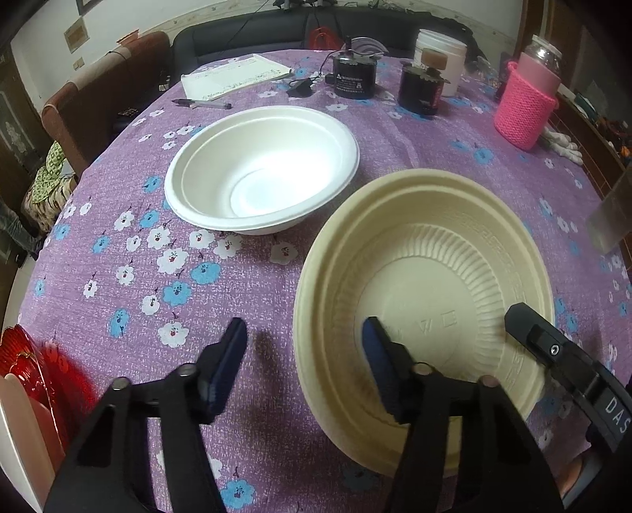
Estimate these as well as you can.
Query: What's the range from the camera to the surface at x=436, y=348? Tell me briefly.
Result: It's roughly 120 mm from the lens.
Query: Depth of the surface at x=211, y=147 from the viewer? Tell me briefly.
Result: Its depth is about 172 mm.
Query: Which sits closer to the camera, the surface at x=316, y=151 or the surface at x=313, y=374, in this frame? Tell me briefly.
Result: Pretty sure it's the surface at x=313, y=374.
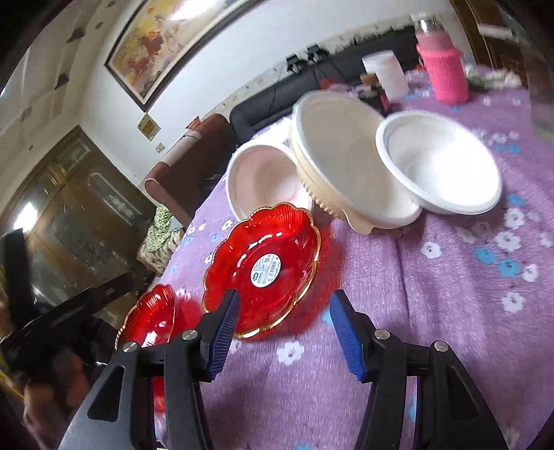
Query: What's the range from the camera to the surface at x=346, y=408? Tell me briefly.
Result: It's roughly 113 mm from the lens.
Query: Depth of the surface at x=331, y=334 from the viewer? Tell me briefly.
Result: Its depth is about 163 mm.
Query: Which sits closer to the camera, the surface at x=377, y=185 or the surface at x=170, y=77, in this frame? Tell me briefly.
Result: Pretty sure it's the surface at x=377, y=185.
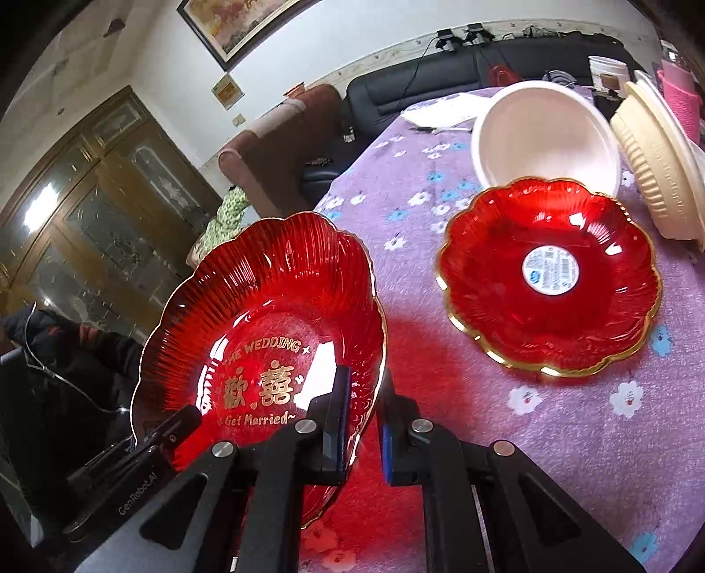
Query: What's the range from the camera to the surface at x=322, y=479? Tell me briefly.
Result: It's roughly 64 mm from the lens.
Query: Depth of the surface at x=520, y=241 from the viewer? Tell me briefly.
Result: Its depth is about 181 mm.
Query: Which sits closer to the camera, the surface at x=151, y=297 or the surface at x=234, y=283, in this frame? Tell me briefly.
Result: Pretty sure it's the surface at x=234, y=283.
